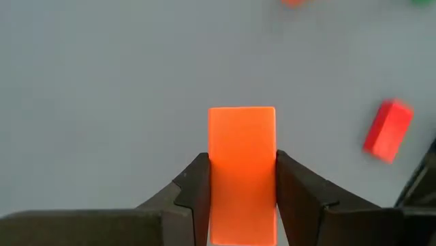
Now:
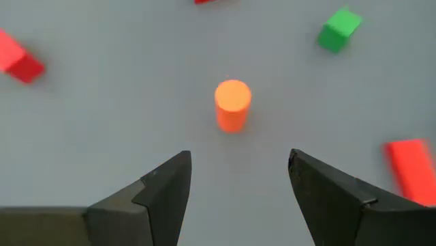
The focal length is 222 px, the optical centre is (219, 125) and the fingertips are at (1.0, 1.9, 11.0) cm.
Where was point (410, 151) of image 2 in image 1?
[398, 117]
